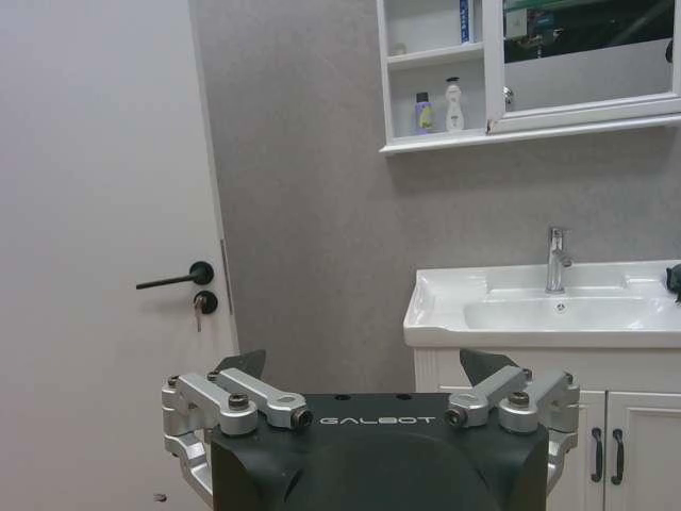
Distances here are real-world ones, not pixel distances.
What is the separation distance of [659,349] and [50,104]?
4.245ft

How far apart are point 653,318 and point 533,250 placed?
34.5 centimetres

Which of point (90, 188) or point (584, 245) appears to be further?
point (584, 245)

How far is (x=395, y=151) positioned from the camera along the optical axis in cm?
117.6

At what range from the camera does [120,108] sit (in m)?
0.83

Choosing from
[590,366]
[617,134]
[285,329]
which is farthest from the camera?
[285,329]

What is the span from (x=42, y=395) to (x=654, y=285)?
1.56m

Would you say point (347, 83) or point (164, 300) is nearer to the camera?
point (164, 300)

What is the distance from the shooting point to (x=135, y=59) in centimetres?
81.4

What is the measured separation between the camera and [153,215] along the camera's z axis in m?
0.87

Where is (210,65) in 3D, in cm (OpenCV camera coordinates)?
(-42.1, -61.6, 130.9)

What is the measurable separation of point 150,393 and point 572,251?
1195 millimetres

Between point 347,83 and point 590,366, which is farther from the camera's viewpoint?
point 347,83

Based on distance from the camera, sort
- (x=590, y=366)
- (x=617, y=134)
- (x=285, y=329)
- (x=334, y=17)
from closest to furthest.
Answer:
(x=590, y=366) < (x=617, y=134) < (x=334, y=17) < (x=285, y=329)

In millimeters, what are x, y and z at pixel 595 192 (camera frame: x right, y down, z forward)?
(717, -192, 1173)

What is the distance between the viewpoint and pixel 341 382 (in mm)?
1479

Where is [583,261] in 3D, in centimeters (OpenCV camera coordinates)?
(70.7, 0.5, 121.4)

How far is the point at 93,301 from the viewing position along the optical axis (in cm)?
90.7

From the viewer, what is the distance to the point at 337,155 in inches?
52.60

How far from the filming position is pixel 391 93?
1249 mm

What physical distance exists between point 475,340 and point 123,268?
0.77m

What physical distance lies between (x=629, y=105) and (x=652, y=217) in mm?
332

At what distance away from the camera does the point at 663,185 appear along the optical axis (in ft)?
3.71
